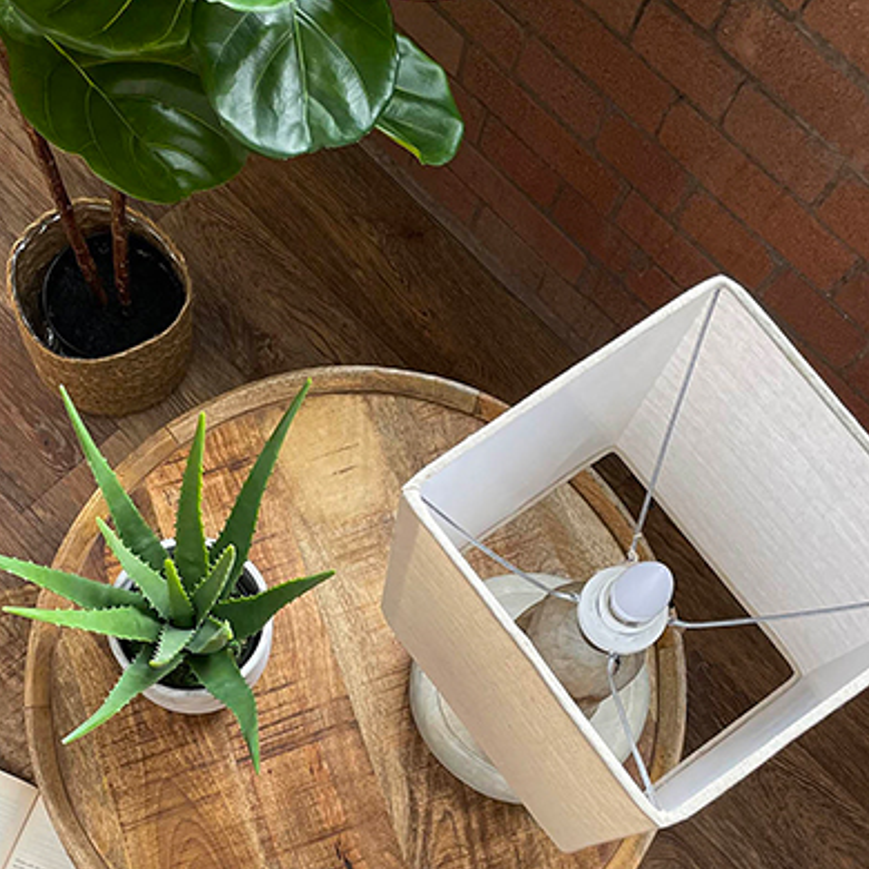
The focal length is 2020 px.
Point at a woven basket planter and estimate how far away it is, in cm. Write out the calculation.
Position in the image: (110, 370)
Edges: (36, 221), (152, 404)
Apparent span = sqrt((152 - 36)**2 + (404 - 221)**2) = 217 px
Real span ~ 21.3 cm
Depth = focal length * real span / apparent span = 2020 * 21.3 / 217 = 198.3 cm
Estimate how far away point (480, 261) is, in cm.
220.4
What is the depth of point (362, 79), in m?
1.371
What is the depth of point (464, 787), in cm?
156.3
